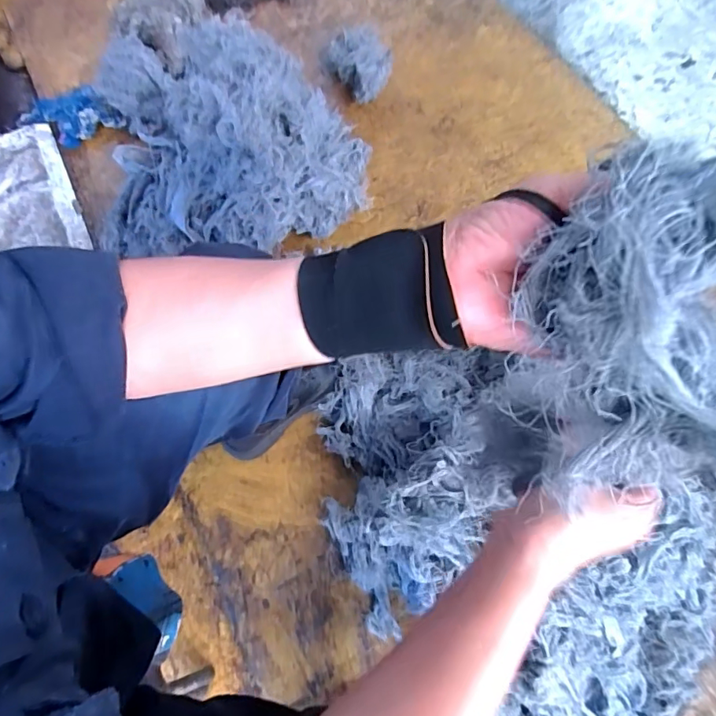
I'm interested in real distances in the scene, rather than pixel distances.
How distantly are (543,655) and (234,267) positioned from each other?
54.2 cm

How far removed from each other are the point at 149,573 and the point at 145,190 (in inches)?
25.36

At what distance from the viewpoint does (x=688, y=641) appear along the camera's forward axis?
641 mm

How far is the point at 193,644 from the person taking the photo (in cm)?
71.6

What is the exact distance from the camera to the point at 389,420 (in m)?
0.759

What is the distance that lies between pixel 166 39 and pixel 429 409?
94.5 cm

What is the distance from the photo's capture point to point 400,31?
1.019m

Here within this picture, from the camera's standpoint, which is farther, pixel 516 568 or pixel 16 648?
pixel 516 568

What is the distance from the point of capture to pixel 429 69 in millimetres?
993

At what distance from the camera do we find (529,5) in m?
1.020

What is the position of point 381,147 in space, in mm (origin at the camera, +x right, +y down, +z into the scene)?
(45, -409, 933)

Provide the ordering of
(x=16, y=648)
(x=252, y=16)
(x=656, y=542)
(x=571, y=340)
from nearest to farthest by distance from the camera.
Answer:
(x=571, y=340)
(x=16, y=648)
(x=656, y=542)
(x=252, y=16)

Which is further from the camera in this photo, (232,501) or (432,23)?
(432,23)

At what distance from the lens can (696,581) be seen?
0.638 meters

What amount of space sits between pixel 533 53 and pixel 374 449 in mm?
848

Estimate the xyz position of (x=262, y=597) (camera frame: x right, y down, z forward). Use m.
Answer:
(-0.142, 0.351, 0.737)

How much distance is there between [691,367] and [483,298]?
0.086 m

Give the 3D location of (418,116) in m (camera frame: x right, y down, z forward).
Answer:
(0.121, -0.484, 0.966)

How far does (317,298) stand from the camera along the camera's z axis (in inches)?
10.26

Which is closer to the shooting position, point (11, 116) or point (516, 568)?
point (516, 568)

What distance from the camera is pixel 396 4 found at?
1.056 metres

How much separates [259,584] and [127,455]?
1.459 feet

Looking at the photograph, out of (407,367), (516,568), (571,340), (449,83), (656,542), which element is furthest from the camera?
(449,83)
